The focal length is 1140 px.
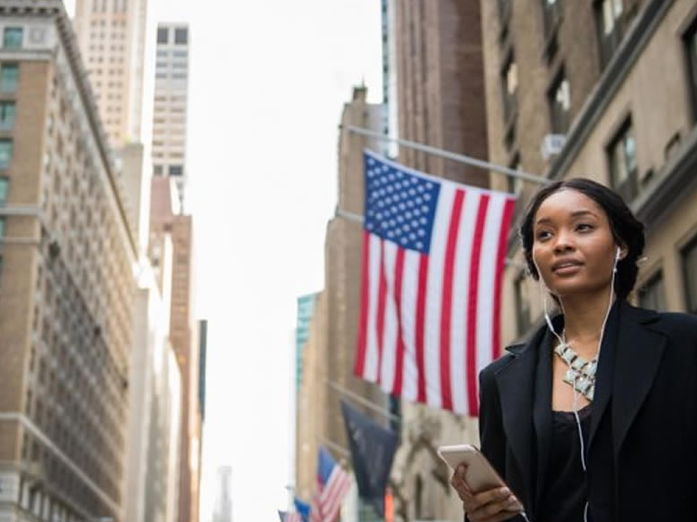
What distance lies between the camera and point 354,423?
131ft

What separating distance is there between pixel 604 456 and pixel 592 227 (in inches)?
30.8

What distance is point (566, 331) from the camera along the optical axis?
148 inches

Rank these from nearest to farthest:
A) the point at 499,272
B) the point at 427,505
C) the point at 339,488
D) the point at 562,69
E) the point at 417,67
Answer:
the point at 499,272 < the point at 562,69 < the point at 339,488 < the point at 427,505 < the point at 417,67

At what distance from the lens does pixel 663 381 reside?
3.31 m

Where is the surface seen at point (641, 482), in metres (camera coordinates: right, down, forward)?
(0.81, 0.61, 3.16)

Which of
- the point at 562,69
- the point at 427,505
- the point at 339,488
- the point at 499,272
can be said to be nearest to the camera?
the point at 499,272

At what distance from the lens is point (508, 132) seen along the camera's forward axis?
129 ft

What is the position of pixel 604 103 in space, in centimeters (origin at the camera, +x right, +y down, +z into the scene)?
(603, -370, 2677)

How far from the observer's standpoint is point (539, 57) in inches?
1349

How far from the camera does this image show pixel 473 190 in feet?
64.3

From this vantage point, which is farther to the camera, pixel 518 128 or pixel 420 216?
pixel 518 128

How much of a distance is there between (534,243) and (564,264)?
17cm

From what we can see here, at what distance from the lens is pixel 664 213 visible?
22.3 metres

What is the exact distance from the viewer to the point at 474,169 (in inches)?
2038

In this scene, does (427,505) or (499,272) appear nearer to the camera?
(499,272)

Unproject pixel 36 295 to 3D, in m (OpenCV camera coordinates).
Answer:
(-20.89, 2.33, 75.96)

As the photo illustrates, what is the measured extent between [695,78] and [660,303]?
15.7 ft

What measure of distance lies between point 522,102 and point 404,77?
39.6 metres

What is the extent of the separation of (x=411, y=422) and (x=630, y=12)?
38288 mm

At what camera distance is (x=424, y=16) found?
65636mm

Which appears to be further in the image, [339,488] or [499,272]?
[339,488]

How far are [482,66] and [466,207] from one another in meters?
40.6
